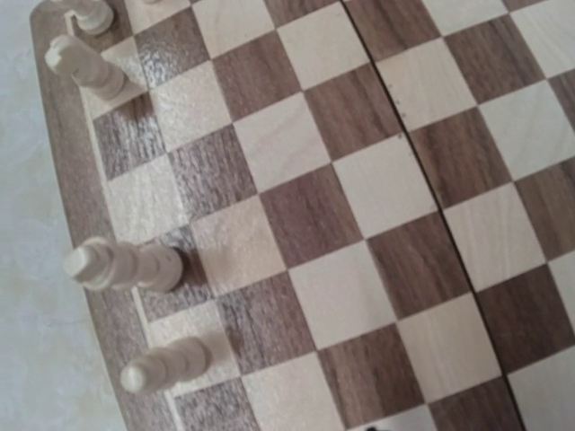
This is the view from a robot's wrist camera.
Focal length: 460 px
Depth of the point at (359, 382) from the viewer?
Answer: 15.4 cm, roughly.
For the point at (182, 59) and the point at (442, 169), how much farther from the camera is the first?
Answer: 2.9 cm.
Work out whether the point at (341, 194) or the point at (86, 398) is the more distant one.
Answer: The point at (86, 398) is the more distant one.
